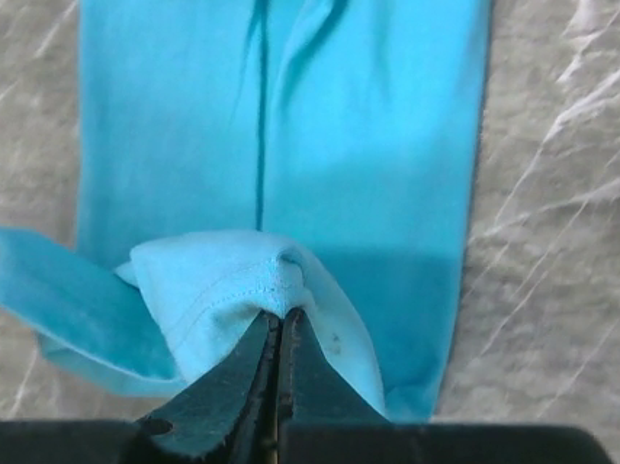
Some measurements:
In this image, the depth of point x=368, y=134 is roughly 25 cm.
The camera sees point x=109, y=405 at a depth of 33 cm.
For point x=10, y=18 versus point x=472, y=129, the deeper object is point x=10, y=18.
Between point x=585, y=116 and point x=472, y=129, the distance is 4 cm.
Relative to the camera, point x=340, y=132 sits at a depth of 25 cm.
Point x=485, y=102 has a depth from the camera of 24 cm.
Seen from the camera, point x=585, y=116 lies at a depth of 22 cm.
